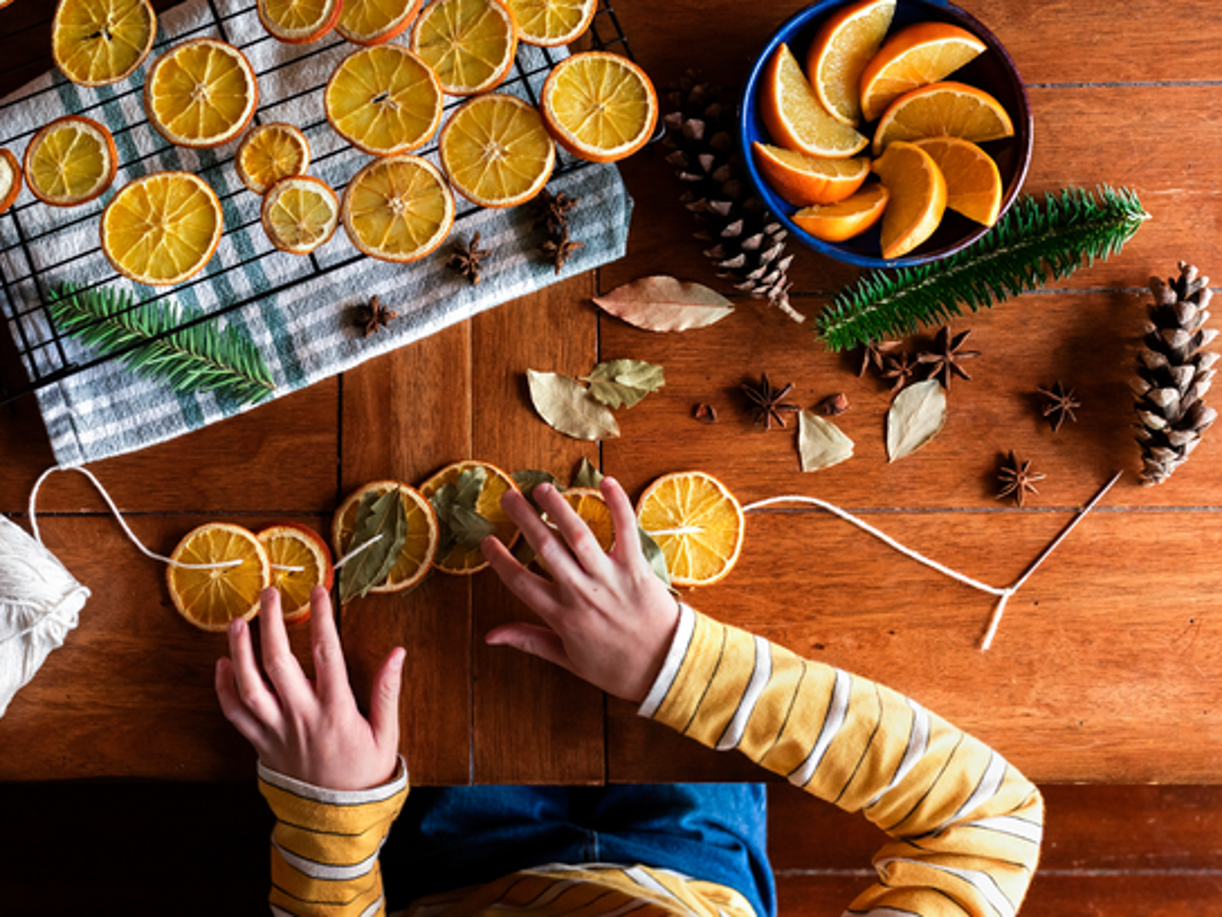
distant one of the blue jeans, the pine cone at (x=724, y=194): the blue jeans
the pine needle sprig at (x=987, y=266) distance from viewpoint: 64.0cm
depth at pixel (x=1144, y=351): 65.6cm
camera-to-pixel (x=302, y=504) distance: 66.6cm
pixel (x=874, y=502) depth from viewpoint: 67.1cm
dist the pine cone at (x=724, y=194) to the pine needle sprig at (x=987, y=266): 15.0cm
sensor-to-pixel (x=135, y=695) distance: 65.8cm
